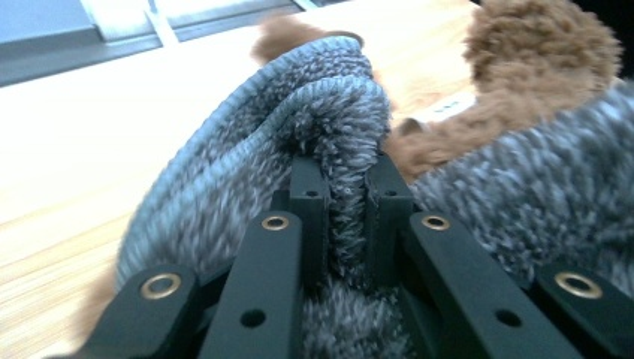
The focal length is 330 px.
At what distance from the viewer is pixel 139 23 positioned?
61.11 inches

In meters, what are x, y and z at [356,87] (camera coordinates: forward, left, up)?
(0.101, -0.012, 0.029)

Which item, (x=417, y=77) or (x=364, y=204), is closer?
(x=364, y=204)

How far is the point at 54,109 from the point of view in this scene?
0.959 feet

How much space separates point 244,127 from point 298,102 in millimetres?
24

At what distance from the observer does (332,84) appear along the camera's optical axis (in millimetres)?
101

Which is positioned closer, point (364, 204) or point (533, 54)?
point (364, 204)

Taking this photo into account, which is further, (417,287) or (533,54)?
(533,54)

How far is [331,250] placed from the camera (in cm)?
9.4

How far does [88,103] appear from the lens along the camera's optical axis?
30.0 cm

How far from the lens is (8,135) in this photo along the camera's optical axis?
0.270 meters

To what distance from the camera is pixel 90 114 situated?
0.292m

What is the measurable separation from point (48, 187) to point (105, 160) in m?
0.042

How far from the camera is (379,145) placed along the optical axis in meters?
0.103

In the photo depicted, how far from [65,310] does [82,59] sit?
1.544 metres

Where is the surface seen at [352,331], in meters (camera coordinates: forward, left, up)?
(0.088, -0.010, -0.041)

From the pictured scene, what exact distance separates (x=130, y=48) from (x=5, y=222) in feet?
4.841
